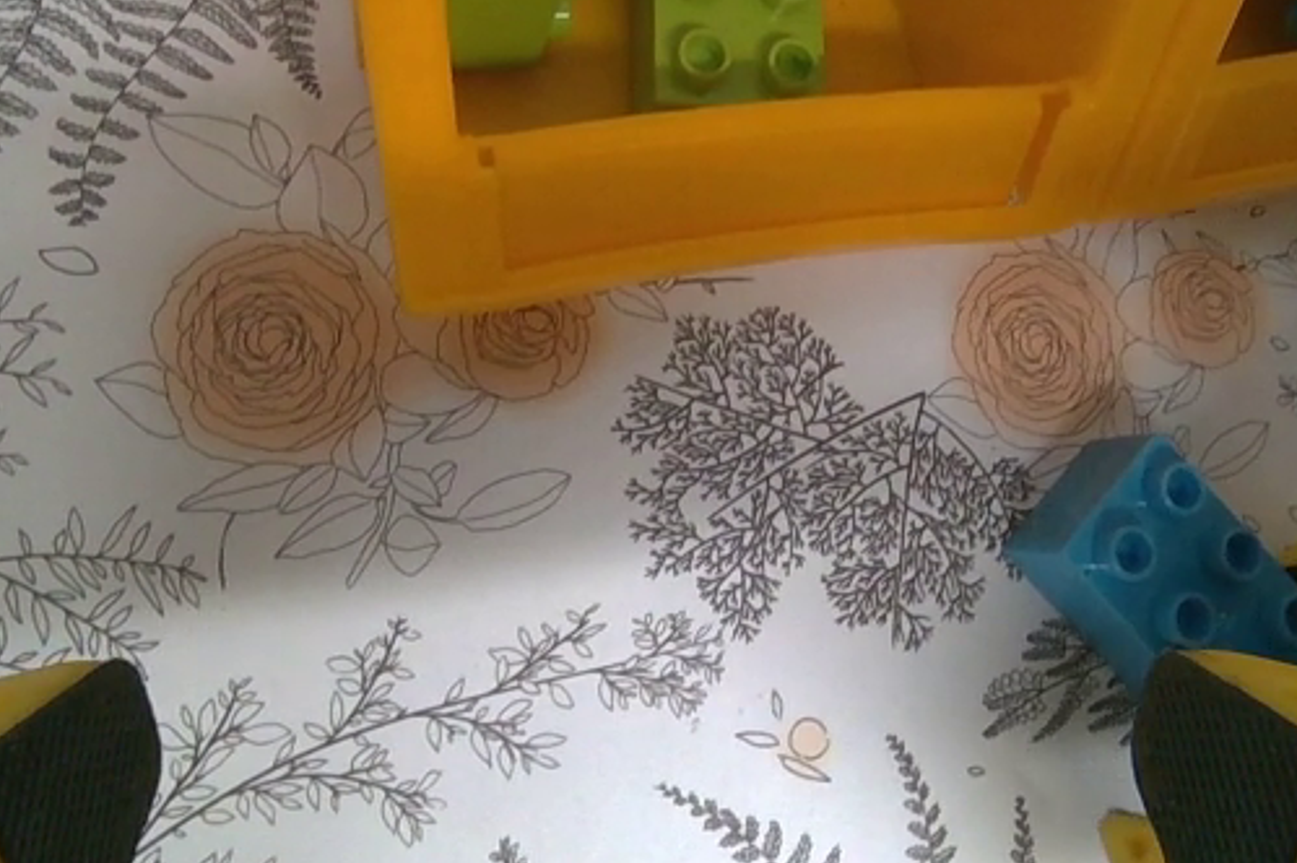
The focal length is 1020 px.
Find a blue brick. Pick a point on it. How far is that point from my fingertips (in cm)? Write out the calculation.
Where the fingertips would meet: at (641, 704), depth ≈ 9.4 cm
Blue brick: at (1129, 547), depth ≈ 17.8 cm
Ahead = object depth − fingertip depth = 17.8 − 9.4 = 8.4 cm
Right of the fingertips ≈ 8.8 cm
Down from the fingertips ≈ 0.3 cm
Total distance = √(ahead² + right² + down²) = √(8.4² + 8.8² + 0.3²) = 12.2 cm
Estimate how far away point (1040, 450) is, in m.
0.20
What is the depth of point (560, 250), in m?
0.15
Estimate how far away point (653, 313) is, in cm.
18.8
